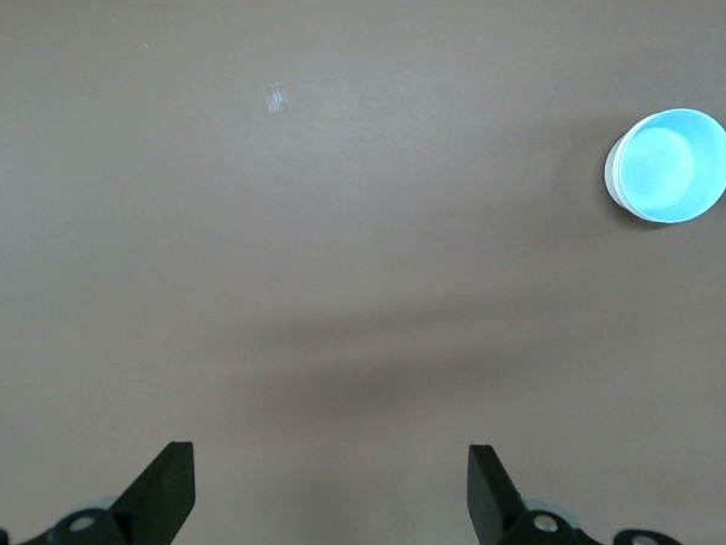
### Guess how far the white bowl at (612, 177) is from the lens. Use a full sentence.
The white bowl at (612, 177) appears at a camera distance of 0.522 metres.

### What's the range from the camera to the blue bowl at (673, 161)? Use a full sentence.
The image puts the blue bowl at (673, 161) at a depth of 0.532 metres.

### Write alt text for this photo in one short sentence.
A round container with a light blue inside sits on a plain greyish surface, with two black gripper fingers below.

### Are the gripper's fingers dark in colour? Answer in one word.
Yes

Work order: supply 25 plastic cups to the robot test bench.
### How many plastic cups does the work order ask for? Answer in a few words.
25 plastic cups

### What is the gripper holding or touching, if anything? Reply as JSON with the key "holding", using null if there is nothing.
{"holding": null}

